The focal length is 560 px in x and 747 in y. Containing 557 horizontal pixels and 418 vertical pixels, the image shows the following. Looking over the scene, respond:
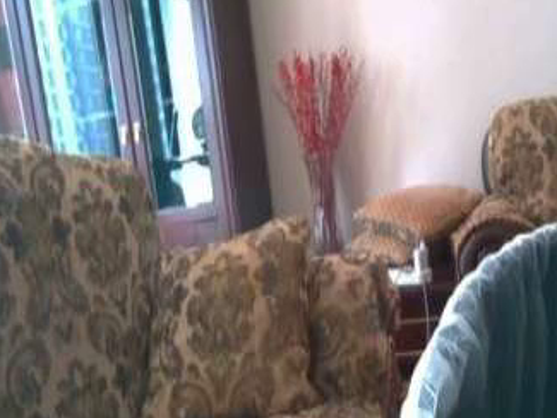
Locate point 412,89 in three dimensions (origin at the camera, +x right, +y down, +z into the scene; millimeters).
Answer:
(647, -433, 2663)

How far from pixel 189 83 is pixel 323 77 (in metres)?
0.617

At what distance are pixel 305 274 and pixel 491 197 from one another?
3.655 ft

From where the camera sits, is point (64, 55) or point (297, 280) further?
point (64, 55)

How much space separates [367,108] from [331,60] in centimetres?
24.3

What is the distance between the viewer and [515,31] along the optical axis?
246.0 centimetres

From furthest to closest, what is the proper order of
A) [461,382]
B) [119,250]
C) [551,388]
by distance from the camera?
[119,250] → [551,388] → [461,382]

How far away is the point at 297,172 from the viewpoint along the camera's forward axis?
2924 millimetres

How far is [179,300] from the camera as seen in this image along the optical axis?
1.430 metres

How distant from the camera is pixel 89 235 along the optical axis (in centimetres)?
140.0

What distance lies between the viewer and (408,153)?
8.814 feet

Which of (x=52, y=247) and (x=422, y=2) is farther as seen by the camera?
(x=422, y=2)

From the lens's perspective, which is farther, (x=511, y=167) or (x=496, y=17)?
(x=496, y=17)

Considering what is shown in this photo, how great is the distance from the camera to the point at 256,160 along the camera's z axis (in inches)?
112.00

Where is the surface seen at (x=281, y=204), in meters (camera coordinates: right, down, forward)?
(0.029, -0.015, 2.909)

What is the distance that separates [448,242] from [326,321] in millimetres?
978

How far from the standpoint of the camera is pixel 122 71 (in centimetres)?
276.9

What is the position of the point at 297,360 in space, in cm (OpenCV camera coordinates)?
(4.5, 26.1, 128.0)

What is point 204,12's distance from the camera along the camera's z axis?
259.6 centimetres

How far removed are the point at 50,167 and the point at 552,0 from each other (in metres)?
2.107

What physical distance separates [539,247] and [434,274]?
1.728 m

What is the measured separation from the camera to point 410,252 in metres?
2.132

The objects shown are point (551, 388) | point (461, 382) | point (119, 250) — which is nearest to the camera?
point (461, 382)
